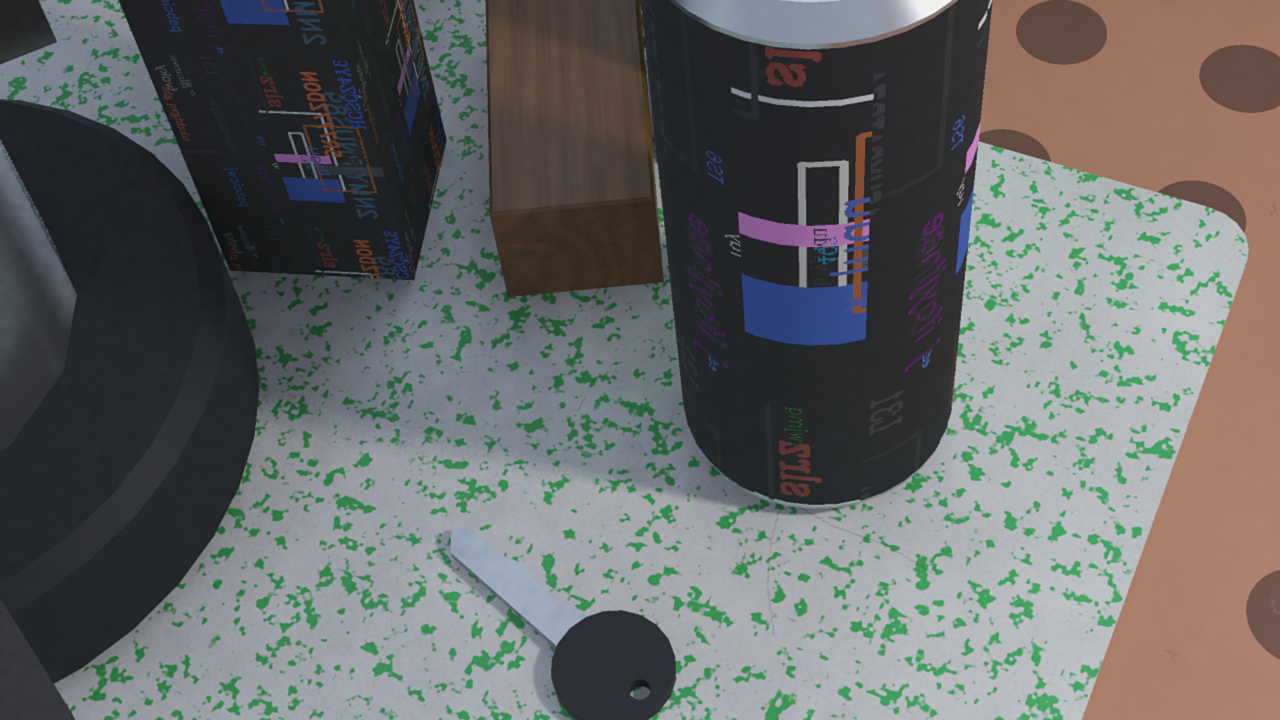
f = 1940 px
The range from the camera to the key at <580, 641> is 0.36 m.
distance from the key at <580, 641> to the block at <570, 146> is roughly 0.10 m
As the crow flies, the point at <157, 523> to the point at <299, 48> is 0.09 m.
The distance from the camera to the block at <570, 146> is 0.39 m.
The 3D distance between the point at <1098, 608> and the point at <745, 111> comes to 0.13 m.
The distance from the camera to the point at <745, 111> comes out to 0.28 m.
